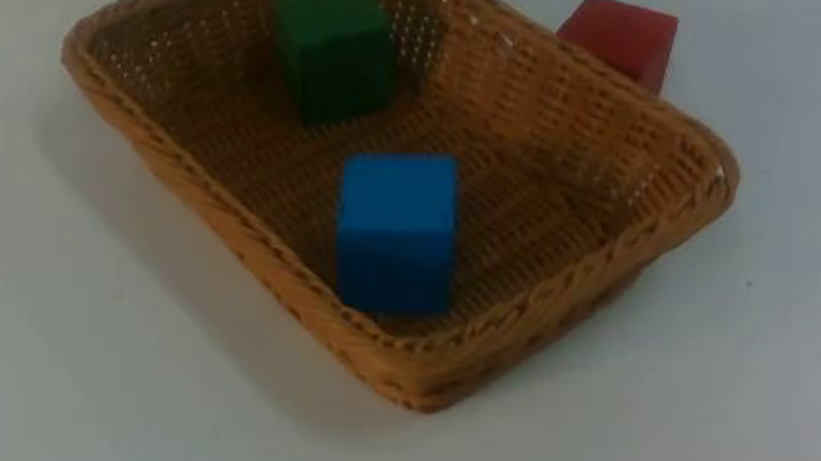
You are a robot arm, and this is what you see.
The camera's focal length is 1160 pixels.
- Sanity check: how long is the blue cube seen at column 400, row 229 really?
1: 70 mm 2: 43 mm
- 1
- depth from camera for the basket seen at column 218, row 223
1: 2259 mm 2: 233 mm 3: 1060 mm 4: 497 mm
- 4
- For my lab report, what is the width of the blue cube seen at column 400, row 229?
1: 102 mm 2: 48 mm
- 2
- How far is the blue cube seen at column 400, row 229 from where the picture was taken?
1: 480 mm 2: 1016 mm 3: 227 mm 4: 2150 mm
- 1
